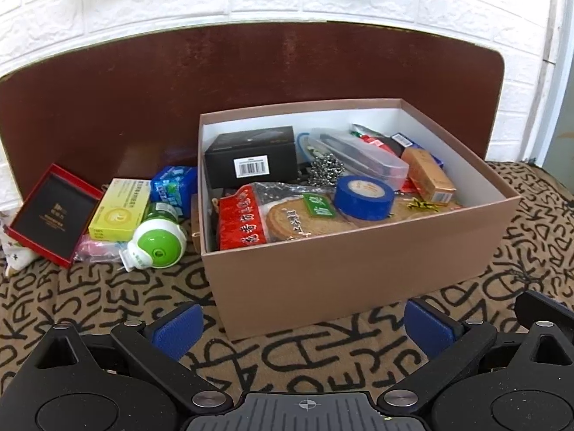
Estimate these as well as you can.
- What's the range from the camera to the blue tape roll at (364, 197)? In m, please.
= 0.30
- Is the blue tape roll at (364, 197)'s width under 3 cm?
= No.
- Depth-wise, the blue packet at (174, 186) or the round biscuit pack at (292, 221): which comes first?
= round biscuit pack
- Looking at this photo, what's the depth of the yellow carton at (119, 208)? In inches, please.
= 15
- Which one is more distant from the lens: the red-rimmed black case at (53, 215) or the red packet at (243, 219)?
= red-rimmed black case
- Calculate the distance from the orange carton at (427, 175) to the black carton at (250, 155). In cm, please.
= 19
